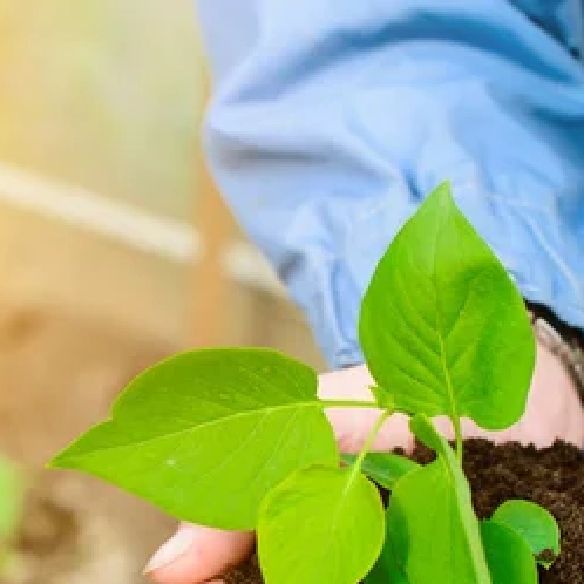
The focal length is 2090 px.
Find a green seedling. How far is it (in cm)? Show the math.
Position in the image: (334, 496)
Edge pixels: (90, 430), (549, 514)
Span in the image = sqrt((549 - 90)^2 + (514 - 430)^2) = 467 px
Actual span ≈ 12.5 cm
Depth = focal length * actual span / span in the image = 2090 * 12.5 / 467 = 55.9 cm
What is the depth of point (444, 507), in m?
0.55
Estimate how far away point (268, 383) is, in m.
0.57
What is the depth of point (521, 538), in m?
0.56
